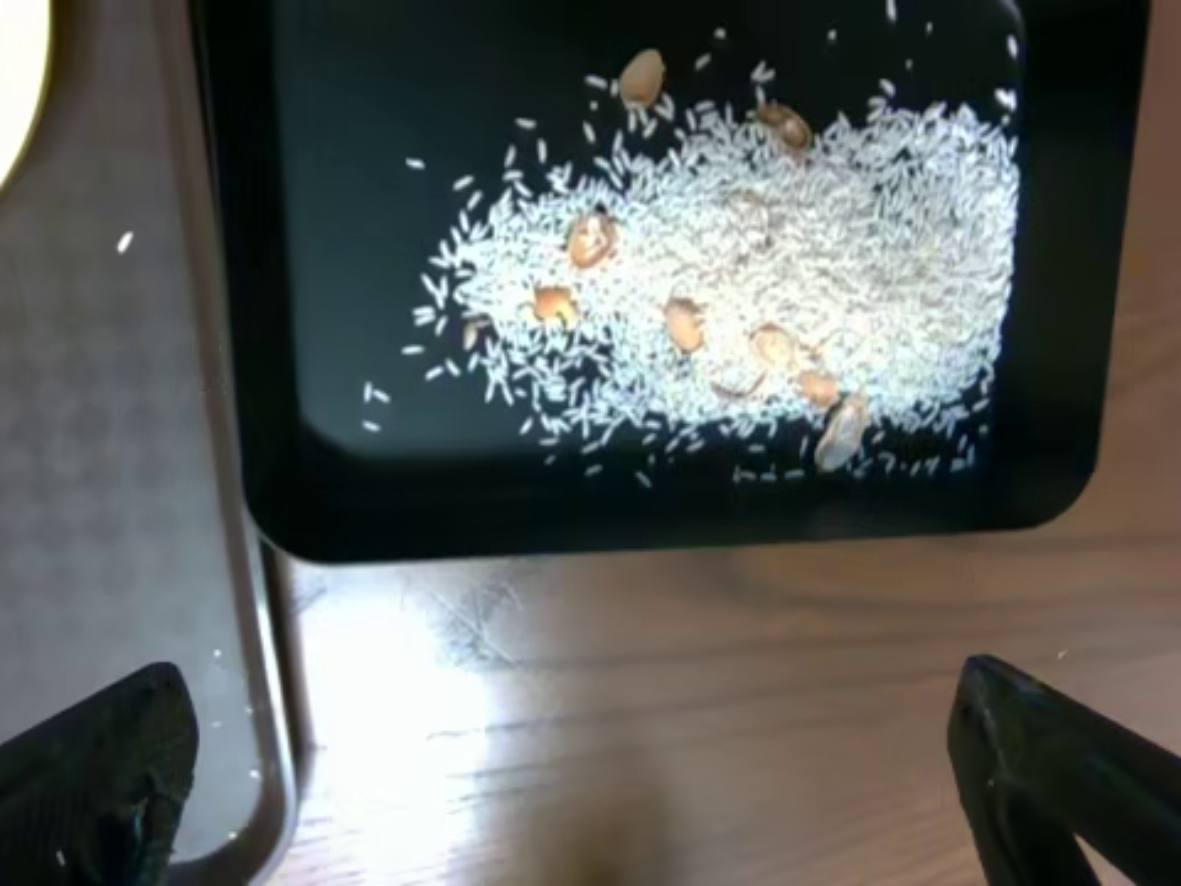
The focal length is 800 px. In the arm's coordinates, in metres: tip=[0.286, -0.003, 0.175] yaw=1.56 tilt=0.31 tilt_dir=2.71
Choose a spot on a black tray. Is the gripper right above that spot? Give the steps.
Black tray: at (353, 87)
Spot straight below the gripper: (488, 463)
Error right in the picture ≈ -0.042 m
Error up in the picture ≈ 0.122 m
Picture right, in the arm's axes = (cos(yaw), sin(yaw)) = (cos(1.56), sin(1.56)) = (0.011, 1.000)
Picture up, in the arm's axes = (-sin(yaw), cos(yaw)) = (-1.000, 0.011)
Move = error right * picture right + error up * picture up = -0.042 * (0.011, 1.000) + 0.122 * (-1.000, 0.011) = (-0.122, -0.041) m
New position = tip + move = (0.286, -0.003) + (-0.122, -0.041) = (0.164, -0.044) m
Length of the move = sqrt((-0.122)^2 + (-0.041)^2) = 0.129 m
Lined up (within 0.02 m)? 0.129 >= 0.02, so no
